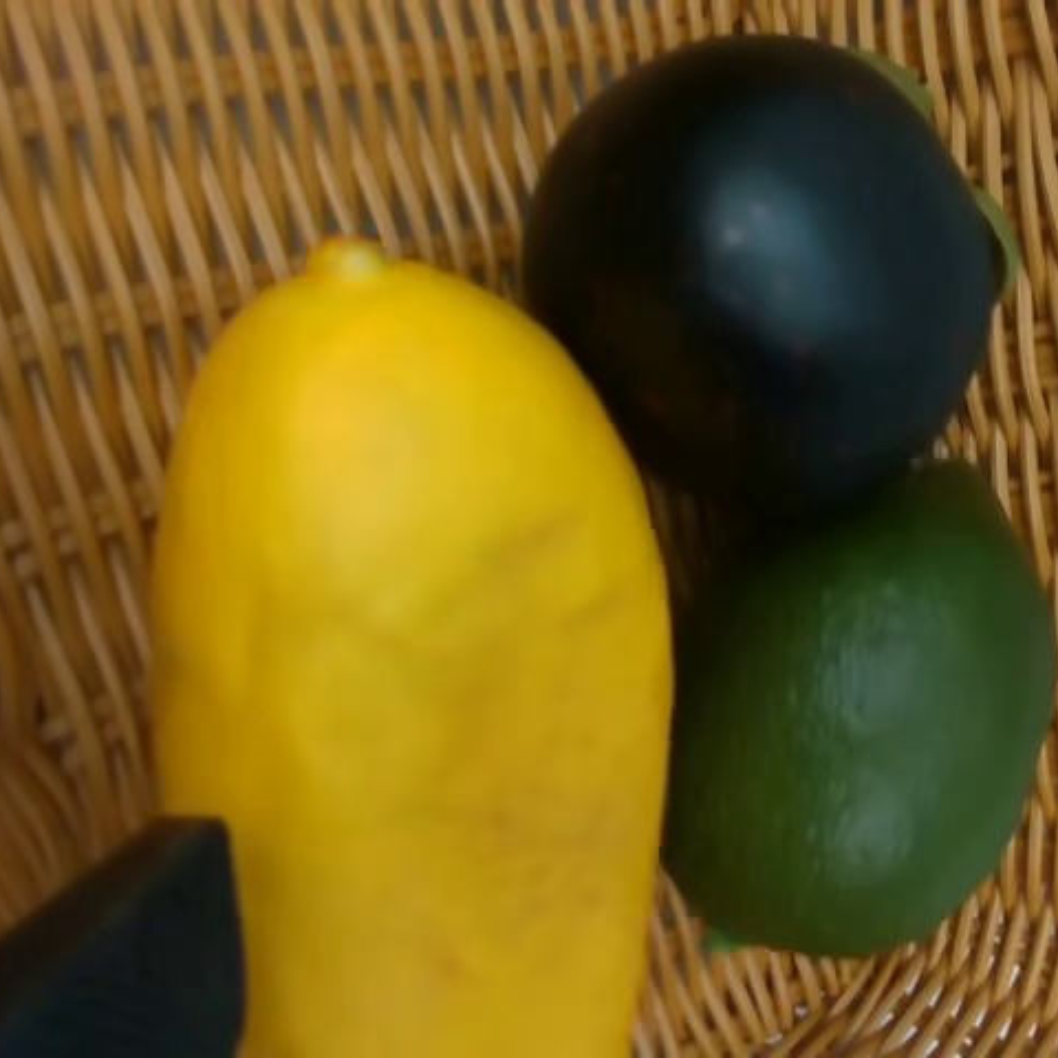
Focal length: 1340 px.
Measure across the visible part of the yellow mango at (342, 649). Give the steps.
Physical size ≈ 5.6 cm
Endpoints: (153, 649), (668, 649)
Size in the image = 668 - 153 = 515 px
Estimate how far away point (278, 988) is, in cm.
13.2
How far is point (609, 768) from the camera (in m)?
0.149
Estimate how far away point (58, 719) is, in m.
0.166
